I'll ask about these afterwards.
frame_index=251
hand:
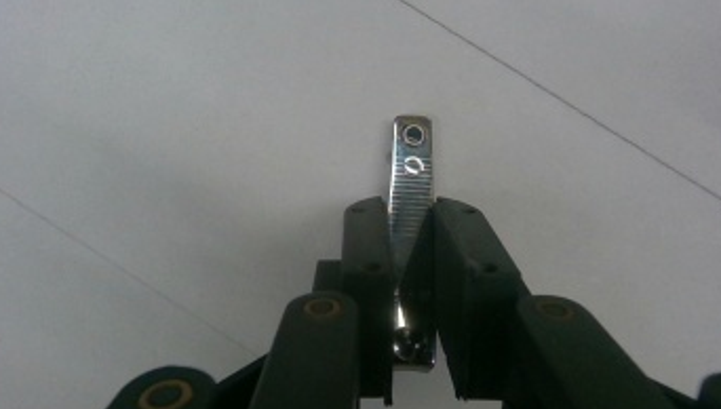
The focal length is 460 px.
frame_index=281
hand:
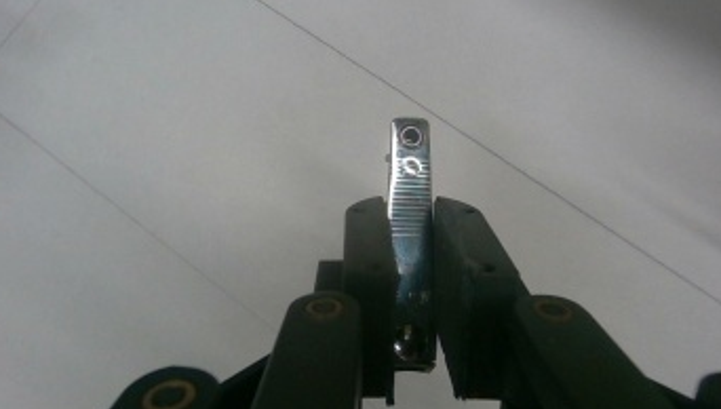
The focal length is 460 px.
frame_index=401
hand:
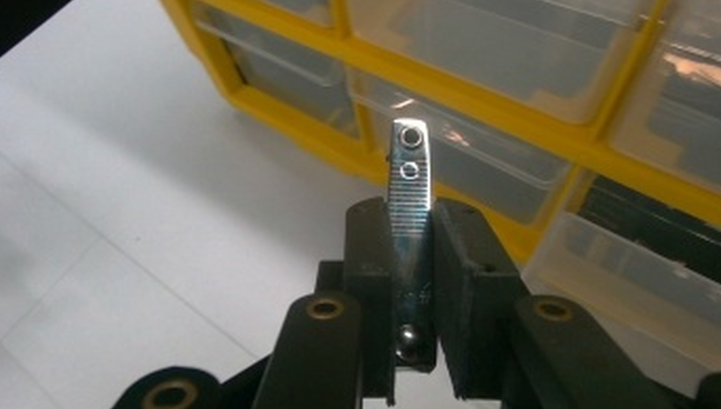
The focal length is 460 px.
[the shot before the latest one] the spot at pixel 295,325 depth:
0.07 m
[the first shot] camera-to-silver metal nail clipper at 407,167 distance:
0.09 m
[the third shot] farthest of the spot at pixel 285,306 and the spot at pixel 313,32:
the spot at pixel 285,306
